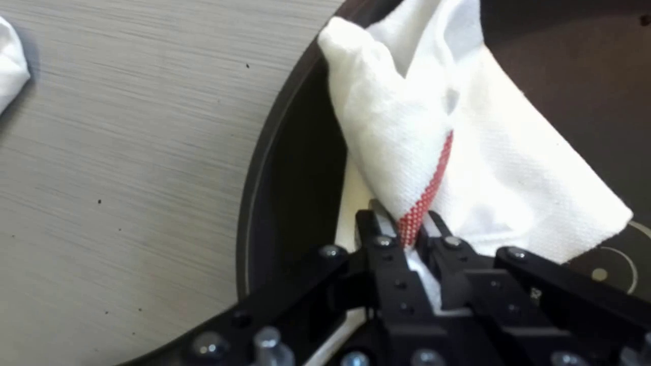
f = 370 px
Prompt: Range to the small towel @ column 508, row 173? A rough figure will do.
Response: 17cm

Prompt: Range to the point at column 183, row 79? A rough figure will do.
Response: 23cm

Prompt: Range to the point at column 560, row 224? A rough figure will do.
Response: 16cm

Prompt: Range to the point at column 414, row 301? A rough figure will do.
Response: 9cm

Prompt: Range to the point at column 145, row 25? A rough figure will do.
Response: 23cm

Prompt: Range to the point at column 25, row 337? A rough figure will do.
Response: 32cm

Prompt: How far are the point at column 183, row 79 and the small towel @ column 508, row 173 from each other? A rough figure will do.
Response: 19cm

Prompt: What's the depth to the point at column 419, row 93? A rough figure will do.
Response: 15cm

